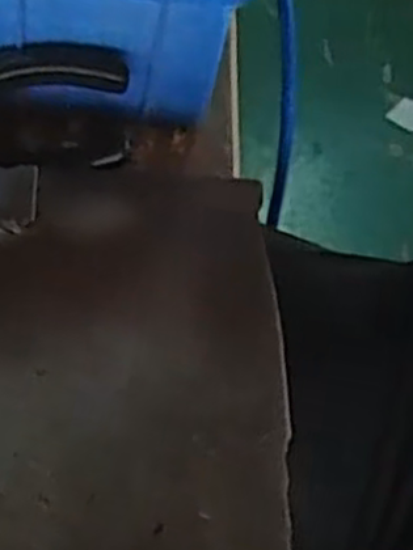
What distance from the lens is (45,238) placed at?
14.00 inches

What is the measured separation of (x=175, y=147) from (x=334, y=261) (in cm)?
13.9

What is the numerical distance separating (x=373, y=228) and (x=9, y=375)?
3.670 feet

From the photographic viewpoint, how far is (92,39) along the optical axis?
375 millimetres

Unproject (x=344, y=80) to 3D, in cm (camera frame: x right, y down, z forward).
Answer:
(21.0, -30.0, 150.6)

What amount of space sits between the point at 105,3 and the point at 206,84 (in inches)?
2.43

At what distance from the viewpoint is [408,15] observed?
5.232 feet

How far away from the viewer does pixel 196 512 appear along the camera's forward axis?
30.7cm

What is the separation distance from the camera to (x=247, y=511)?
31.1 centimetres

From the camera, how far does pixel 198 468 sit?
1.040 ft

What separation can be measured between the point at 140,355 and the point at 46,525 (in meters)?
0.071

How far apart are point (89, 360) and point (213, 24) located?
0.449ft

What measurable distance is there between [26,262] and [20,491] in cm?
9.1

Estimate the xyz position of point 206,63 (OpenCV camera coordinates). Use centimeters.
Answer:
(-0.1, -8.5, 38.5)

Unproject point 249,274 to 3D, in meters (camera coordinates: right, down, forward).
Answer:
(0.016, 0.000, 0.361)

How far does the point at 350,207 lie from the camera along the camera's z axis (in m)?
1.392

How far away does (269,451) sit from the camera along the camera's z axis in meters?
0.325

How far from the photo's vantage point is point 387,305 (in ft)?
1.642
